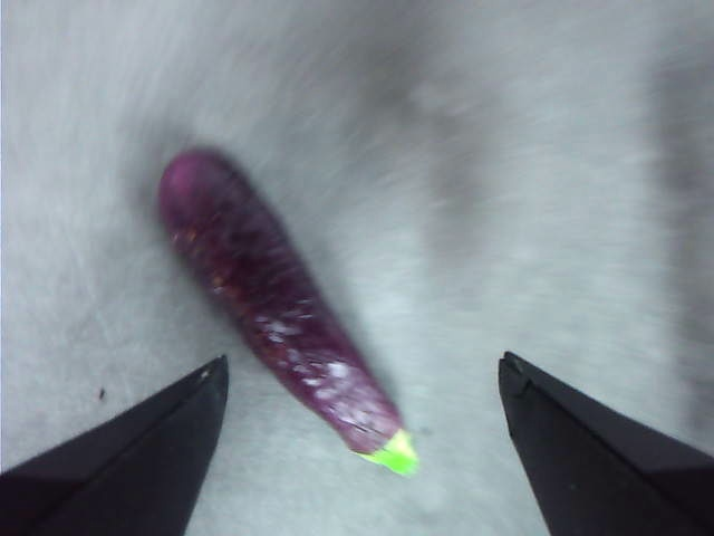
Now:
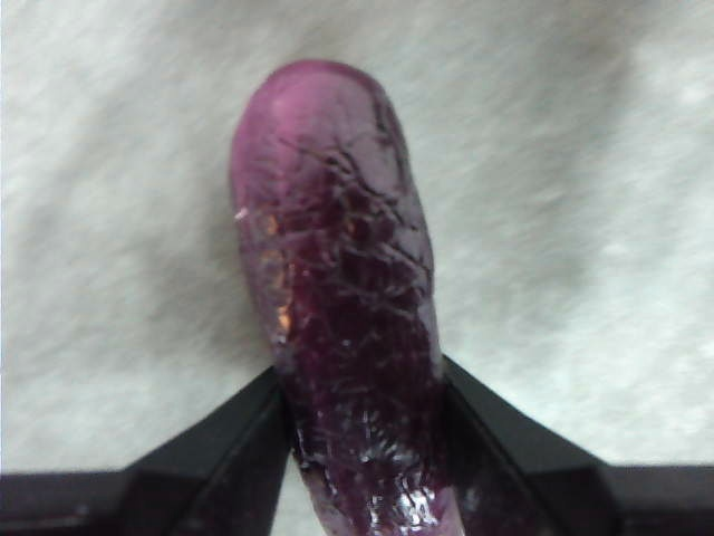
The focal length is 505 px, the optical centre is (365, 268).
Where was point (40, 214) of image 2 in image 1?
[101, 236]
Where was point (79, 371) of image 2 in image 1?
[135, 325]
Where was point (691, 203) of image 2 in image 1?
[491, 172]
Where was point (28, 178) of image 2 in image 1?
[92, 217]
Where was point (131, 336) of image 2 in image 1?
[162, 300]
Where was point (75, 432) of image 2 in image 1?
[137, 363]
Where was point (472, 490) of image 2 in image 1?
on the gripper
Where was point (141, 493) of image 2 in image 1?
on the gripper
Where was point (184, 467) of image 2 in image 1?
on the gripper
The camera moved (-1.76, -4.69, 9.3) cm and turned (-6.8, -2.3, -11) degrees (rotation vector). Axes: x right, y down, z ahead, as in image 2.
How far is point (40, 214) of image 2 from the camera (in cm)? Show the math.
In image 1: (101, 236)
Lens distortion: small
With the camera's turn undone = (101, 236) rotated by (6.8, 2.3, 11) degrees = (138, 128)
Shift in x = 138 - 40 = 98 px
Pixels from centre = 138 - 365 = -227 px
Depth = (focal length * move right - pixels from centre * move ahead) / shift = (505 * (-1.76) - (-227) * 9.3) / 98 = (-888.8 - (-2111.1)) / 98 = 1222.3 / 98 = 12.5 cm
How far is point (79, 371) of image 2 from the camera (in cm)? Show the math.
In image 1: (135, 325)
Lens distortion: small
With the camera's turn undone = (135, 325) rotated by (6.8, 2.3, 11) degrees = (158, 223)
Shift in y = 223 - 371 = -148 px
Pixels from centre = 223 - 268 = -45 px
Depth = (focal length * move down - pixels from centre * move ahead) / shift = (505 * (-4.69) - (-45) * 9.3) / (-148) = (-2368.45 - (-418.5)) / (-148) = -1949.95 / (-148) = 13.2 cm
